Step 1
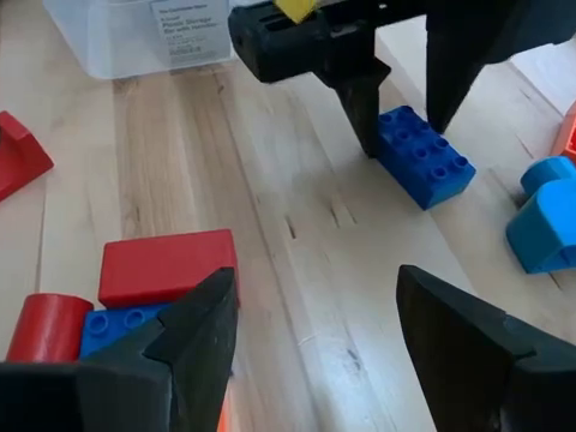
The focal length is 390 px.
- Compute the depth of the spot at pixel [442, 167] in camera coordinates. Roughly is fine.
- 221 mm
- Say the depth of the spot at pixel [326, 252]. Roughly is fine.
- 215 mm
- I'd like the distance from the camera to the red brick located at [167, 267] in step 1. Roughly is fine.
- 175 mm
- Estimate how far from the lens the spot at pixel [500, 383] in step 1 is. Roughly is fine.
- 62 mm
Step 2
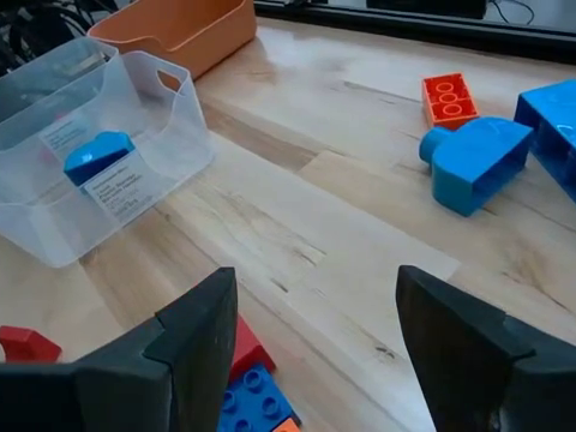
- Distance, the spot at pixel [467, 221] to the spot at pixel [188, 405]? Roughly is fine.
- 231 mm
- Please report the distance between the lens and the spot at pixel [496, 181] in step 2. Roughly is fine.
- 259 mm
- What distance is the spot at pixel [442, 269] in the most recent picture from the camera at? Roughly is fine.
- 234 mm
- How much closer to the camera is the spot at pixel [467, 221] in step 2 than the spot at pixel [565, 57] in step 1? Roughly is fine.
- 64 mm
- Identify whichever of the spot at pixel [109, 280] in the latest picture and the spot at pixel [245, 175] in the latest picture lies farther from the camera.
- the spot at pixel [245, 175] in the latest picture
